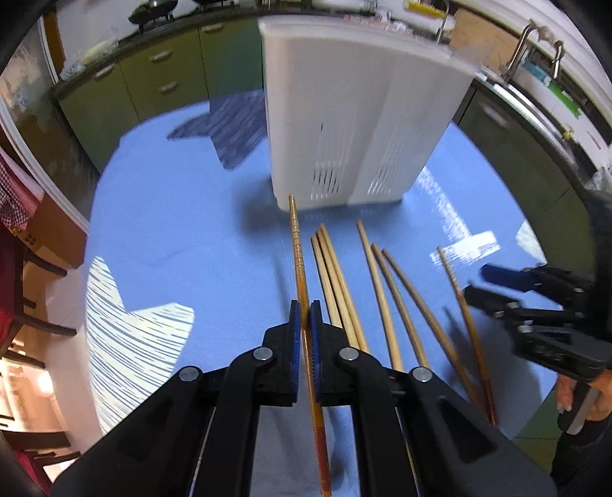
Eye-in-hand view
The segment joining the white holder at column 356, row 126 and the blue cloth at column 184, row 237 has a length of 0.170 metres.
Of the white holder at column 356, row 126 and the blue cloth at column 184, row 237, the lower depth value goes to the white holder.
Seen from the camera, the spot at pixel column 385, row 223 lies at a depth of 0.216 metres.
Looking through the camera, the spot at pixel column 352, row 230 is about 0.209 metres away.
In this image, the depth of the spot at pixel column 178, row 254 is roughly 0.188 metres.
